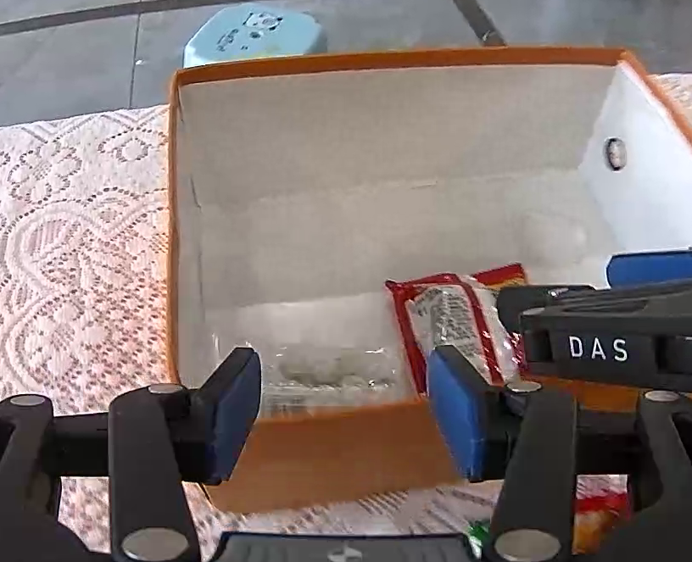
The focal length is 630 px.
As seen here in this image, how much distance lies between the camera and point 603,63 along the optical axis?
36.8cm

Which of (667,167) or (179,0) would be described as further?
(179,0)

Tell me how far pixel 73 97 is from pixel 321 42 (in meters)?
0.515

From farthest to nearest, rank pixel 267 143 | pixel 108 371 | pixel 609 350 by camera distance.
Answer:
1. pixel 267 143
2. pixel 108 371
3. pixel 609 350

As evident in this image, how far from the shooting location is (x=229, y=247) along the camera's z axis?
0.392 metres

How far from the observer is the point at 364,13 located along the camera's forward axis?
131.5 cm

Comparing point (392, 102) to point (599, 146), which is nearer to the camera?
point (392, 102)

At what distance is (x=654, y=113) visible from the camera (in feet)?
1.142

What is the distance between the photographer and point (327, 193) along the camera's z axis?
16.52 inches

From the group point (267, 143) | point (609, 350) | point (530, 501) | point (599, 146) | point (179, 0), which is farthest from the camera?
point (179, 0)

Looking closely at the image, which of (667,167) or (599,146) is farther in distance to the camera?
(599,146)

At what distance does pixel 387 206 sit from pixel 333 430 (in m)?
0.223

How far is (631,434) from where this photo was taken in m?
0.090

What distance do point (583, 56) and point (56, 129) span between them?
1.279ft

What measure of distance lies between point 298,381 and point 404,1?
123.9 cm

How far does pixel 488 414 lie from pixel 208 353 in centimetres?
24.5

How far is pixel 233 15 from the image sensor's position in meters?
1.023

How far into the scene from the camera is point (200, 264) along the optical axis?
381mm

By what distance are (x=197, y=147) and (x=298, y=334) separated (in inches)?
4.91

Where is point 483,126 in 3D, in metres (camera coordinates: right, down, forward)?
(0.090, -0.099, 0.395)

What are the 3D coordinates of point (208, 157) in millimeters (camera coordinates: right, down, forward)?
(-84, -75, 374)

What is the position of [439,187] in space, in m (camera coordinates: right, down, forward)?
(0.065, -0.064, 0.429)

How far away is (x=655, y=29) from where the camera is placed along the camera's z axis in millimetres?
1368
